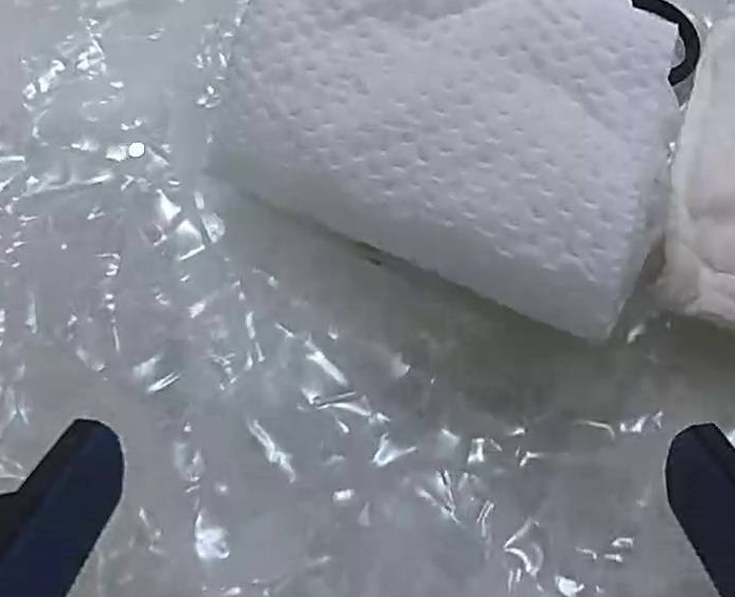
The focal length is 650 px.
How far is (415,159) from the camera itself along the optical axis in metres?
0.158

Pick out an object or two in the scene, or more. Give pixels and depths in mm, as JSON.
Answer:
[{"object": "folded white waffle towel", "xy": [445, 130], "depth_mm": 155}]

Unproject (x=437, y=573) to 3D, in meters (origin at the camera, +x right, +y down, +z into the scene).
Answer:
(0.019, 0.078, 0.169)

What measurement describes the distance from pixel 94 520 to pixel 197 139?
0.153 metres

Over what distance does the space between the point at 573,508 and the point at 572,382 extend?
3.8 centimetres

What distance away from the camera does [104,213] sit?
212mm

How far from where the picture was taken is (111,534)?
0.177 metres

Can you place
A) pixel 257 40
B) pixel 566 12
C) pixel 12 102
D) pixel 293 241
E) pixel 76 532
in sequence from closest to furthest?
pixel 76 532 → pixel 566 12 → pixel 257 40 → pixel 293 241 → pixel 12 102

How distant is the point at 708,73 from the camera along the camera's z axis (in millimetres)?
204

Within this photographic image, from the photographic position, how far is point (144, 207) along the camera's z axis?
21.2 cm

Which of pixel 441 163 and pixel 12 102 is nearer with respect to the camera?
pixel 441 163

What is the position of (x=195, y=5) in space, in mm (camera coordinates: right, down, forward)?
(-73, -120, 241)

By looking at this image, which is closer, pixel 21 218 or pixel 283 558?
pixel 283 558

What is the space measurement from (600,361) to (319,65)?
0.119m

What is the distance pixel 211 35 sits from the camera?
235mm

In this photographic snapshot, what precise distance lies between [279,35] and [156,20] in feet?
0.334

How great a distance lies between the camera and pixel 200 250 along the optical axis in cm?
20.5

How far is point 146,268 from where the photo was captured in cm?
20.4
